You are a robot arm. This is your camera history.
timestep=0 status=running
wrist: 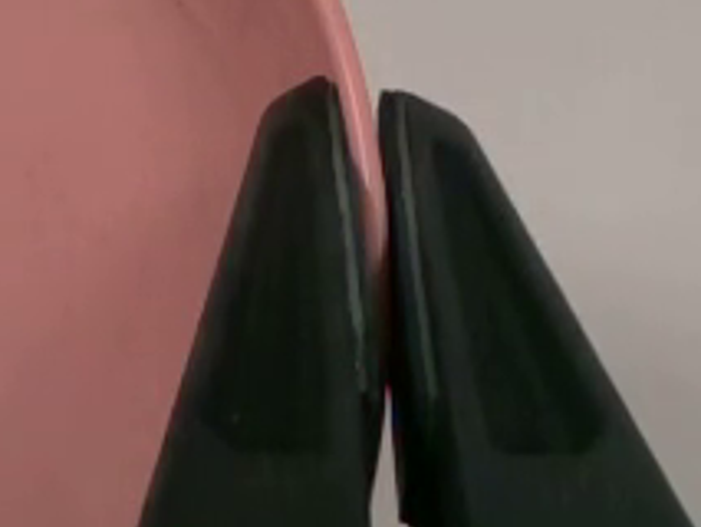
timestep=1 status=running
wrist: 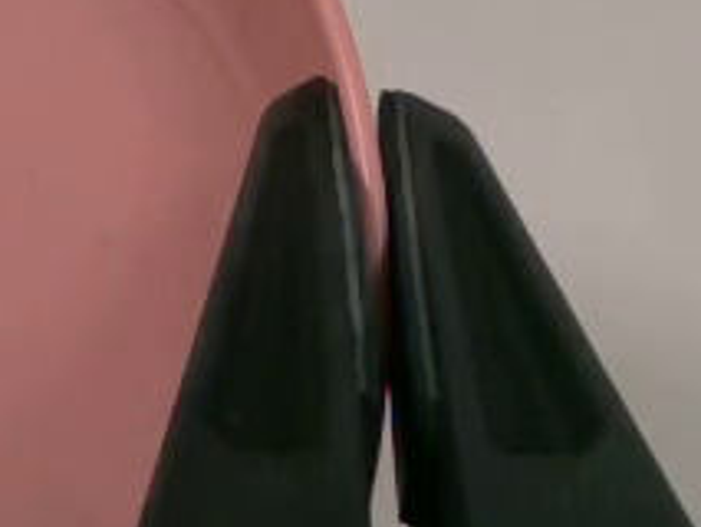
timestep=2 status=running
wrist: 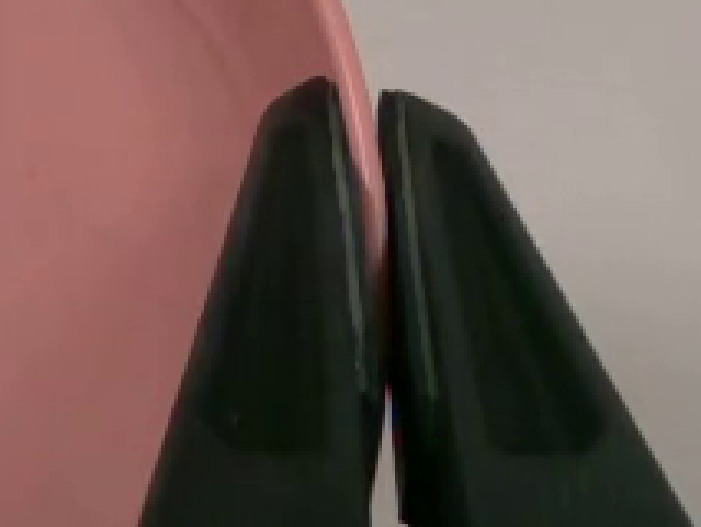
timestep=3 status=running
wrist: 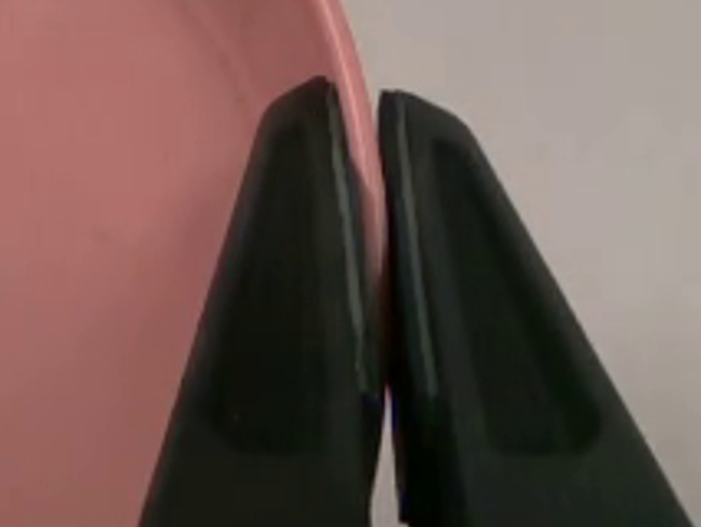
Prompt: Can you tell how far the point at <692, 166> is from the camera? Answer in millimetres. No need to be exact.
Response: About 447 millimeters from the camera.

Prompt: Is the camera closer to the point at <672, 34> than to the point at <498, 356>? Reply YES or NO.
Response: NO

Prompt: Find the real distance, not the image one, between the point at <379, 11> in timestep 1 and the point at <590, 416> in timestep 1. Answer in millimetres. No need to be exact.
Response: Roughly 436 millimeters in a straight line.

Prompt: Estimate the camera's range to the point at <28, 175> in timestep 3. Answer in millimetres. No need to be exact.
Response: Estimated at 165 millimeters.

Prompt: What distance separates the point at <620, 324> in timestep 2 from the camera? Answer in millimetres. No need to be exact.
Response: Depth: 397 millimeters.

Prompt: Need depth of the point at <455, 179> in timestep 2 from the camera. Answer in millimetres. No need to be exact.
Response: It's 113 millimeters away.

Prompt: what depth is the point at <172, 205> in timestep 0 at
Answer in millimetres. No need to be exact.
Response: It's about 155 millimeters away.

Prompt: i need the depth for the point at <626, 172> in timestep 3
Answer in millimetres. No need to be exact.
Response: Looks like 445 millimeters.

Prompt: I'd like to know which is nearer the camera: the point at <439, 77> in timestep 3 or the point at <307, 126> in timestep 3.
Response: the point at <307, 126> in timestep 3

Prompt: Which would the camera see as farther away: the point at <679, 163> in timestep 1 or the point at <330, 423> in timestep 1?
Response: That would be the point at <679, 163> in timestep 1.

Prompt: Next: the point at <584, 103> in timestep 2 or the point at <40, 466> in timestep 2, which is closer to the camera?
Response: Closer: the point at <40, 466> in timestep 2

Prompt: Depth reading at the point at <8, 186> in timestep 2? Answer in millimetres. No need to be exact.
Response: I'd estimate 173 millimeters.

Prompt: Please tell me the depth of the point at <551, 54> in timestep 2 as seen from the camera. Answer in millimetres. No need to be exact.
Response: 473 millimeters from the camera.

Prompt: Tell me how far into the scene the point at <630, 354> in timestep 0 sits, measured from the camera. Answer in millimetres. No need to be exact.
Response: Close to 387 millimeters.

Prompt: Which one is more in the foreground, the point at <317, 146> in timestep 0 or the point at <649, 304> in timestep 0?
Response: The point at <317, 146> in timestep 0 is nearer.

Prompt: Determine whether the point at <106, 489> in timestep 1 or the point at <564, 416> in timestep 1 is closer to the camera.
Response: The point at <564, 416> in timestep 1 sits closer.

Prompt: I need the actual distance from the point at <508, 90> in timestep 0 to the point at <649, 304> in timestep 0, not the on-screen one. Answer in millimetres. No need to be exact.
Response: That's roughly 112 millimeters.

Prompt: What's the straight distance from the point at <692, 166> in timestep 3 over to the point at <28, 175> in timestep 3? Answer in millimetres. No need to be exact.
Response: That's roughly 339 millimeters.

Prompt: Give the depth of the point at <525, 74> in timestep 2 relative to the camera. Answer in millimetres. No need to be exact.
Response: The camera is 467 millimeters from the point at <525, 74> in timestep 2.

